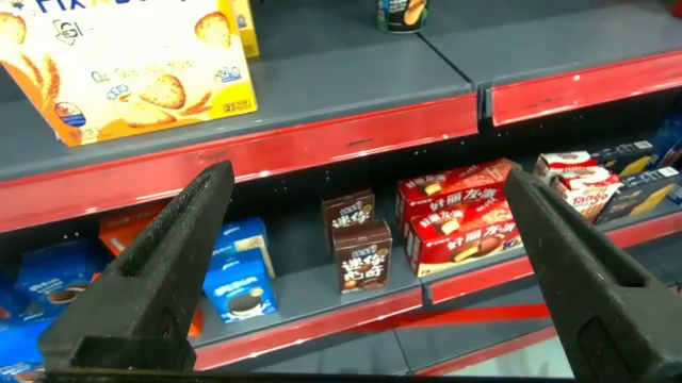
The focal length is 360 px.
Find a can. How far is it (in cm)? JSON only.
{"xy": [410, 20], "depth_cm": 44.1}
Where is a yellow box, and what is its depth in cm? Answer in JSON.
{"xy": [126, 67], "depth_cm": 28.0}
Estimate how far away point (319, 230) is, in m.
0.748
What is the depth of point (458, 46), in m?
0.416
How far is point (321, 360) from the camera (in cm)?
94.2
